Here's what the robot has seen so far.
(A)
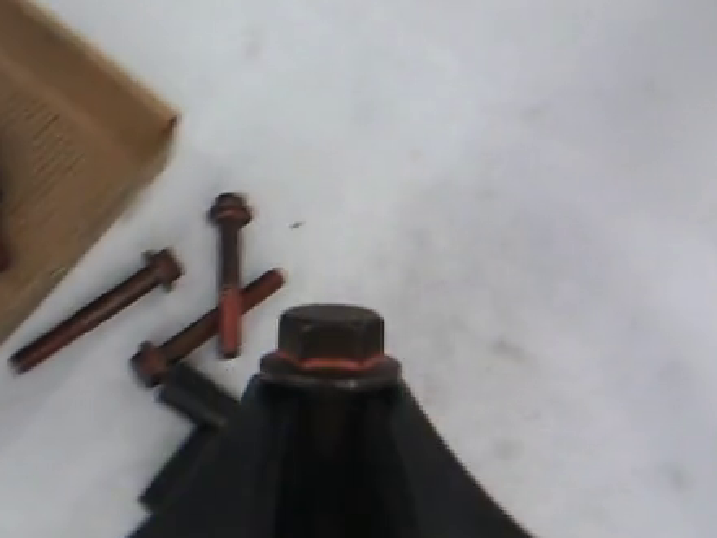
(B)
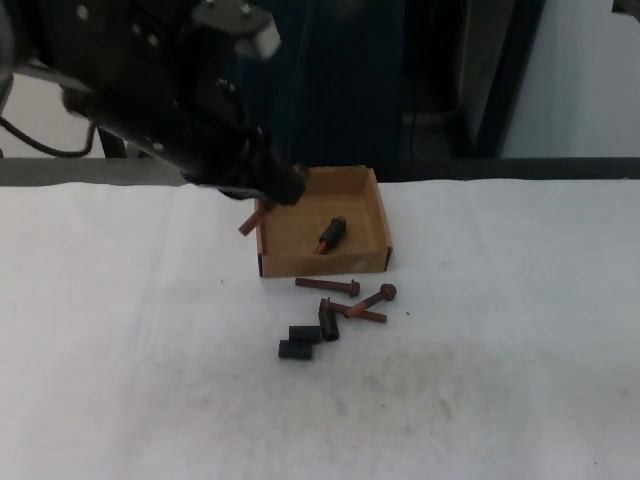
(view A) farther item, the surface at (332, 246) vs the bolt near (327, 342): The surface at (332, 246).
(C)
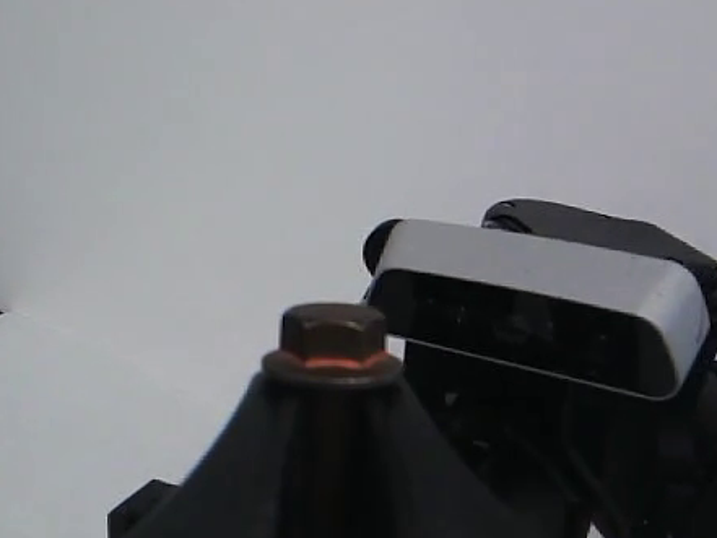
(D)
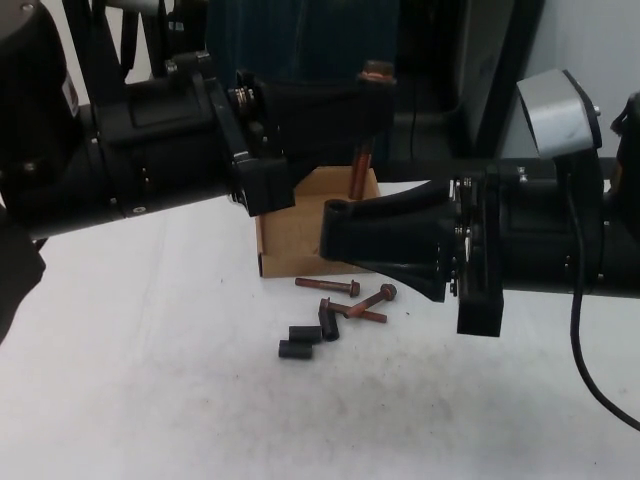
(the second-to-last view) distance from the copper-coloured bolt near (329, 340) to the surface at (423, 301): 9 centimetres.
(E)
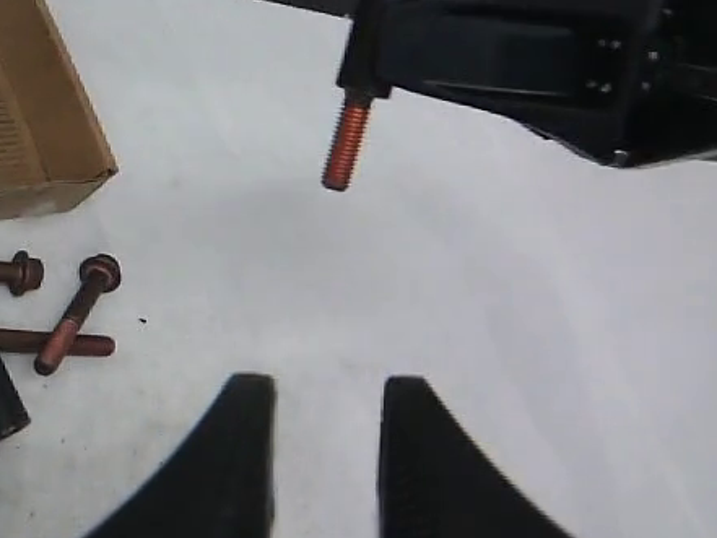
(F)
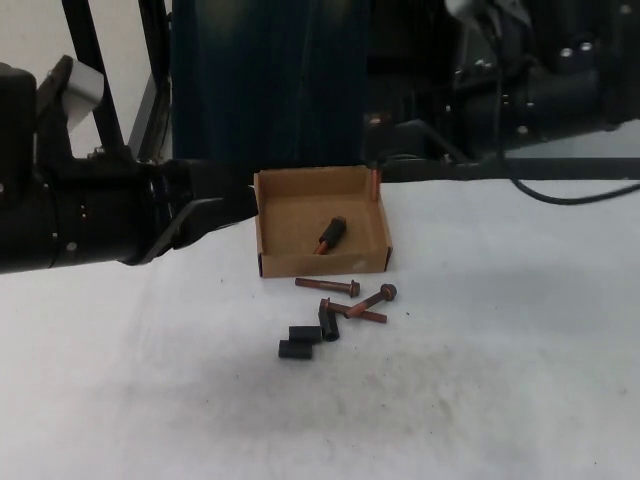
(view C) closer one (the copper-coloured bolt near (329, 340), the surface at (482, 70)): The copper-coloured bolt near (329, 340).
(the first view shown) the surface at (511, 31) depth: 44 centimetres.
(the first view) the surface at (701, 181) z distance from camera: 45 centimetres.
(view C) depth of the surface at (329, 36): 66 centimetres.
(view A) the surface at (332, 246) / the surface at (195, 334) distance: 8 centimetres.
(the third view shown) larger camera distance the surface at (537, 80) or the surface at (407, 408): The surface at (537, 80).
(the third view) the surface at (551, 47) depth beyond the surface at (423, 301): 44 centimetres.
